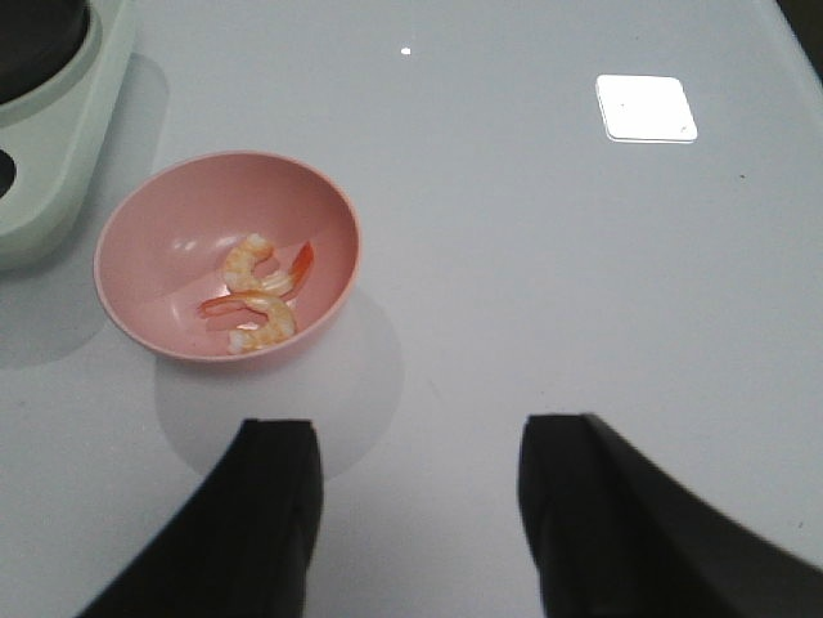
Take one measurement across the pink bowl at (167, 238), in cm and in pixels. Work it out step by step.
Real size ≈ 13.1 cm
Edge pixels: (94, 256), (359, 256)
Size in pixels = 359 − 94 = 265 px
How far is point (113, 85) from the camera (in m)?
0.408
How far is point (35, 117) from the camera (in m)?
0.368
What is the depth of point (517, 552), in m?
0.311
